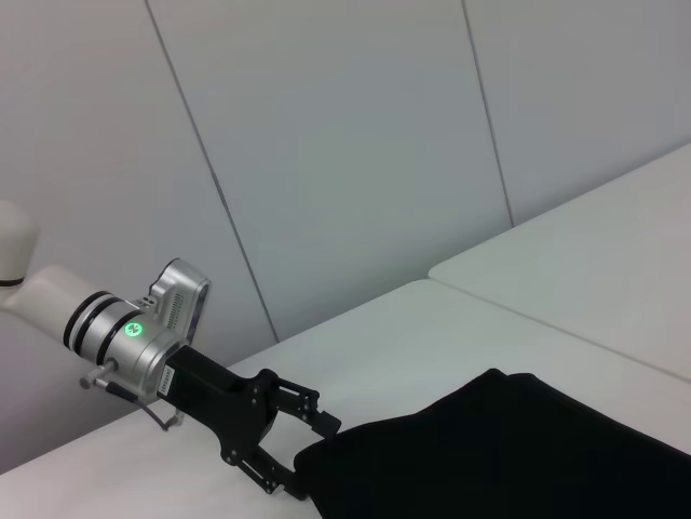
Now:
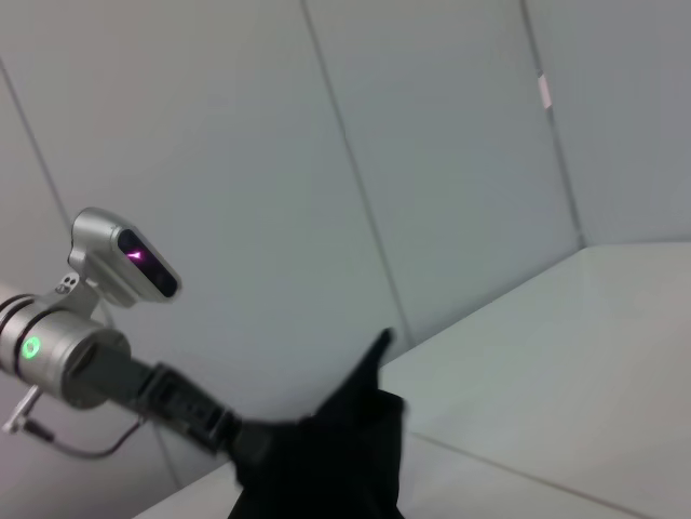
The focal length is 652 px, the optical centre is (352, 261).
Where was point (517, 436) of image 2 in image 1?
[622, 321]
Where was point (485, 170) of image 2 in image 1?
[613, 38]
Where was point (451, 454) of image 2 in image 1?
[549, 333]
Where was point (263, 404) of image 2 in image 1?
[357, 272]
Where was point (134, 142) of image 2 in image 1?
out of view
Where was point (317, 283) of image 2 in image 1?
[418, 155]
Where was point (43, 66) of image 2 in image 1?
out of view
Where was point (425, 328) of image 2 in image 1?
[527, 209]
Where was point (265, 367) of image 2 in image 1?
[360, 236]
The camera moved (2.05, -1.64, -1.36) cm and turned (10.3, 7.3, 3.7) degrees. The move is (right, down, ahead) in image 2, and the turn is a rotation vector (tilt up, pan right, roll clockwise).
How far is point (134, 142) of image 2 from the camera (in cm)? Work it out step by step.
In image 1: out of view, so can't triangulate
Depth by eye: about 82.3 cm
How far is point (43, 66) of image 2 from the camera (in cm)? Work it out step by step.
In image 1: out of view, so can't triangulate
Depth by eye: about 77.0 cm
